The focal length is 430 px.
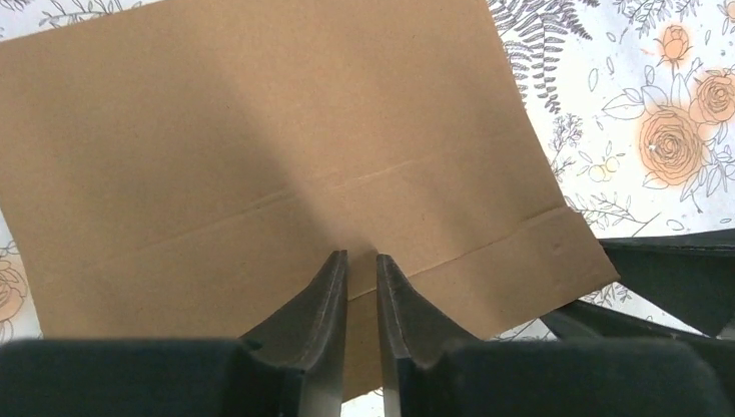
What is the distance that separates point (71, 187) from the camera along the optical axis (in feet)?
0.502

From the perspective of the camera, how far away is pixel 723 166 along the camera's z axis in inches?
9.33

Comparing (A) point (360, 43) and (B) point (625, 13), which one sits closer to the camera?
(A) point (360, 43)

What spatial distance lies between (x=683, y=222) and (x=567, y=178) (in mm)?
74

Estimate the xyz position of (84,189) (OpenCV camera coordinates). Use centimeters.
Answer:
(-10.1, -0.7, 15.3)

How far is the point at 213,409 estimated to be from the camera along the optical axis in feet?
0.102

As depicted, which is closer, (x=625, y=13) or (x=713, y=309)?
(x=713, y=309)

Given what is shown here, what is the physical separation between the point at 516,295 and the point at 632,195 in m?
0.114

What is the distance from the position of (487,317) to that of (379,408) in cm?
7.9

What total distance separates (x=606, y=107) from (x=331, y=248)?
0.170 meters

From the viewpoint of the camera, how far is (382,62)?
16.8 cm

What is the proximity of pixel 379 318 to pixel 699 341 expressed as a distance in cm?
8.4

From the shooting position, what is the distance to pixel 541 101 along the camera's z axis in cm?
22.0

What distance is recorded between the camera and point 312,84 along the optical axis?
16.4 cm

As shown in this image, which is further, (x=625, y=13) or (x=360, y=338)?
(x=625, y=13)

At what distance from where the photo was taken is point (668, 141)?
0.232 metres

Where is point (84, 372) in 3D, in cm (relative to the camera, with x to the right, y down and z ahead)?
(-2.1, 1.2, 3.2)

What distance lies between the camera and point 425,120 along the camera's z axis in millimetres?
167

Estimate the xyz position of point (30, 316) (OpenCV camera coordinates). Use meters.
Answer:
(-0.142, 0.045, 0.181)

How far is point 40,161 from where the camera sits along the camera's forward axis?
0.506 feet

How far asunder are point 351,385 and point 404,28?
13.7cm
